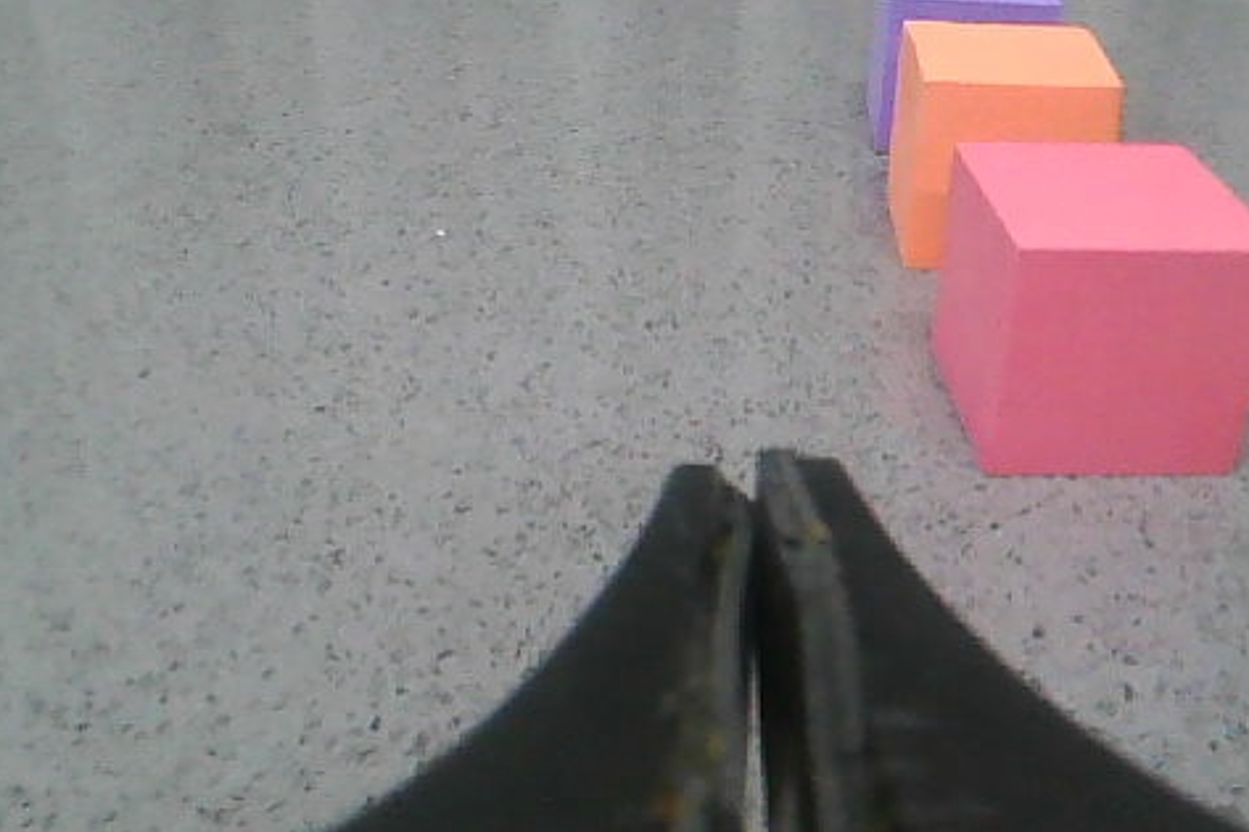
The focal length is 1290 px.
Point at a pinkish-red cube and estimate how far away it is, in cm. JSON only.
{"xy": [1113, 278], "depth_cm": 28.0}
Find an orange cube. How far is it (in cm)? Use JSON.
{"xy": [973, 80], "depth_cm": 37.0}
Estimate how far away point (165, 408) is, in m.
0.311
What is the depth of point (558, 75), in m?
0.543
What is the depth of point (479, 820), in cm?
6.3
